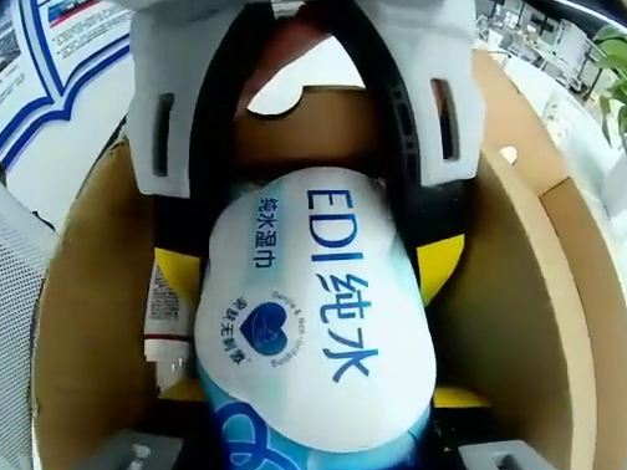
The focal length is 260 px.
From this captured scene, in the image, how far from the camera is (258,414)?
59 mm

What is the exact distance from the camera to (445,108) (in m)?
0.06

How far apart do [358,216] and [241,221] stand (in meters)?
0.04

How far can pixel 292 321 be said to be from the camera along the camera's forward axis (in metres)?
0.07

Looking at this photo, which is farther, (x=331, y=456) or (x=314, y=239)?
(x=314, y=239)

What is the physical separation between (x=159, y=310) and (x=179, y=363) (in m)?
0.03

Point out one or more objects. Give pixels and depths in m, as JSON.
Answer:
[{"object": "wipes pack", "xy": [309, 313], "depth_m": 0.073}]

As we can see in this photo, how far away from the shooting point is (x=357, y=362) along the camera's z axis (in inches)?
2.55

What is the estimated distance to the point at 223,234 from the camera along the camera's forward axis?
3.74 inches

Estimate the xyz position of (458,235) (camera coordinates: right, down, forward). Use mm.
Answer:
(52, -1, 85)

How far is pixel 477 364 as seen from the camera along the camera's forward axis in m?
0.08

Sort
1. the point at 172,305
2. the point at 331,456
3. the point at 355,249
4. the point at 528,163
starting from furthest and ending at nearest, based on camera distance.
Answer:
the point at 528,163, the point at 172,305, the point at 355,249, the point at 331,456

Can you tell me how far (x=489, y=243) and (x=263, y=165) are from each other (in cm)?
10.4

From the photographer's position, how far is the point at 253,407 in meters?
0.06

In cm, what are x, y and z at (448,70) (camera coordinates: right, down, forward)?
(3.6, -4.7, 5.5)

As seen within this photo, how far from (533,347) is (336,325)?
6.1 centimetres

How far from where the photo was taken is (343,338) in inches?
2.70

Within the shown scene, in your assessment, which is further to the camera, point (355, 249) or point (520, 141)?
point (520, 141)
